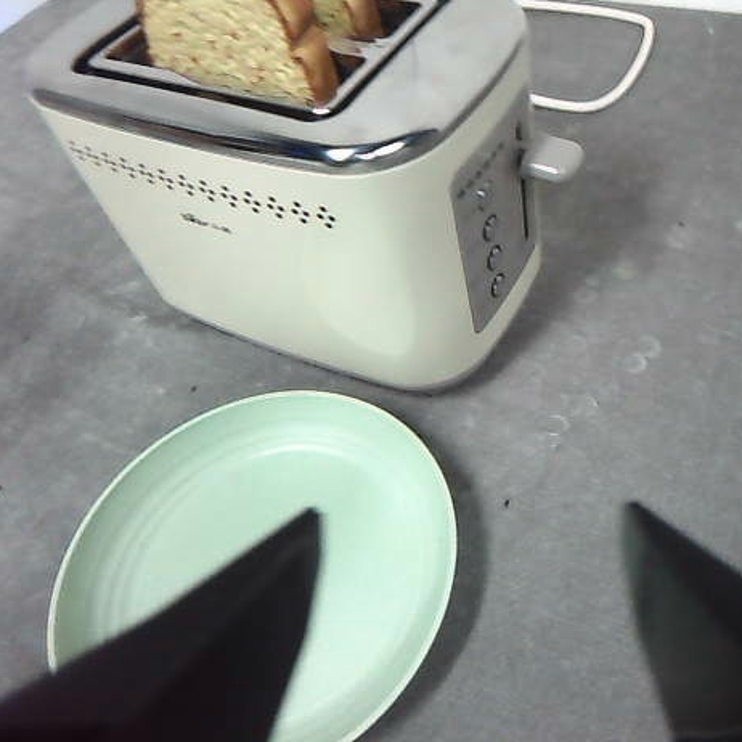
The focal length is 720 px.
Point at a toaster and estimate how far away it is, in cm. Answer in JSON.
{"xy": [355, 235], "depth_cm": 32.2}
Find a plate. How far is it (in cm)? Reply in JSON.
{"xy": [259, 460], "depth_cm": 41.1}
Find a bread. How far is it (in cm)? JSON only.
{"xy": [238, 31], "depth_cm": 32.9}
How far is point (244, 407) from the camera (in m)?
0.411
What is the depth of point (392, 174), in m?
0.297
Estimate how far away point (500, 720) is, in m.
0.319
